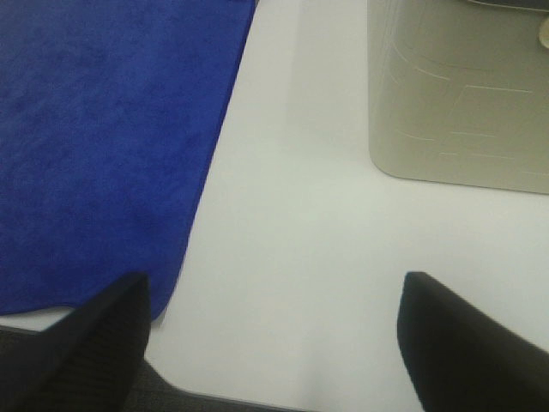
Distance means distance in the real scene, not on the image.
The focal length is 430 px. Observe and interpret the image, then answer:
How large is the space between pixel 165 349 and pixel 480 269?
0.862 ft

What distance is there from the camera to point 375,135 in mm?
403

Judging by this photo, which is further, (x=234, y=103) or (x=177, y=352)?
(x=234, y=103)

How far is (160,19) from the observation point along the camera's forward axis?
53.1 cm

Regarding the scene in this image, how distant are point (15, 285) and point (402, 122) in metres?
0.332

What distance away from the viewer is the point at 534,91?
0.295 meters

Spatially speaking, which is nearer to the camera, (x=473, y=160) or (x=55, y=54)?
(x=473, y=160)

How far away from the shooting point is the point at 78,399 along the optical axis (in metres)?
0.079

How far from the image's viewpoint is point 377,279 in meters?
0.356

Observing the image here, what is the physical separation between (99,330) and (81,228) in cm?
30.8

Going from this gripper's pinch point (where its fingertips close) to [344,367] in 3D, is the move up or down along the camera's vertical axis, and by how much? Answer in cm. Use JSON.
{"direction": "down", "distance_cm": 9.8}

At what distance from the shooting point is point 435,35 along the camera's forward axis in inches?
10.83

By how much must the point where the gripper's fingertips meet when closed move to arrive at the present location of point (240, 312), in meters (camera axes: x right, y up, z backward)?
(-0.027, -0.063, -0.216)

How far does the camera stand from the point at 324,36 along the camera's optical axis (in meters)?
0.528

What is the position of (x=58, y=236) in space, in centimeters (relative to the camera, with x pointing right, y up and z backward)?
(-18.1, -3.8, -36.3)

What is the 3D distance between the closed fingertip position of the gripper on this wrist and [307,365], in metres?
0.220

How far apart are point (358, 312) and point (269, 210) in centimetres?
11.6

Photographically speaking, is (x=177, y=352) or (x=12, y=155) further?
(x=12, y=155)

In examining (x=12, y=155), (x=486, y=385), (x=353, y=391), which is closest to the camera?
(x=486, y=385)

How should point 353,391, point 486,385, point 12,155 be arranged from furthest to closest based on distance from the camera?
point 12,155, point 353,391, point 486,385

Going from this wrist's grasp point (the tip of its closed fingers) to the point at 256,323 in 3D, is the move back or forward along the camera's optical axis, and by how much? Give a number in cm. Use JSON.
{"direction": "forward", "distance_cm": 21.2}

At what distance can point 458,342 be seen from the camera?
0.089 meters

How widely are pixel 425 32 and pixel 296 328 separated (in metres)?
0.229

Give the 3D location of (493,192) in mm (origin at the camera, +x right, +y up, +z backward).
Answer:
(207, -1, -408)

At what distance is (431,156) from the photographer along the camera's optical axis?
0.375 metres

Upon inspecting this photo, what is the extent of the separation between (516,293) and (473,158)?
116 mm

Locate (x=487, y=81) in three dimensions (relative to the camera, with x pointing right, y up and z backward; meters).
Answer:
(0.144, 0.075, -0.294)
